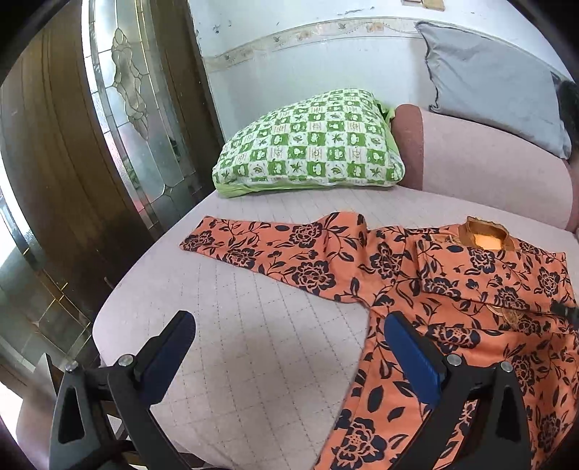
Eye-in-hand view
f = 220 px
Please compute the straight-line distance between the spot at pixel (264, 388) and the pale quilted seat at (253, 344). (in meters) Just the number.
0.069
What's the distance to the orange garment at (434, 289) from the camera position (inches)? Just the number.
11.1
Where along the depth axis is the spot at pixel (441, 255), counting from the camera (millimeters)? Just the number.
329
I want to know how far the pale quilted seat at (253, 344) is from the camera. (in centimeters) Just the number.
28.7
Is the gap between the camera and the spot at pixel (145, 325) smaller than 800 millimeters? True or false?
true
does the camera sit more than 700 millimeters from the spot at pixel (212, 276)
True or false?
false
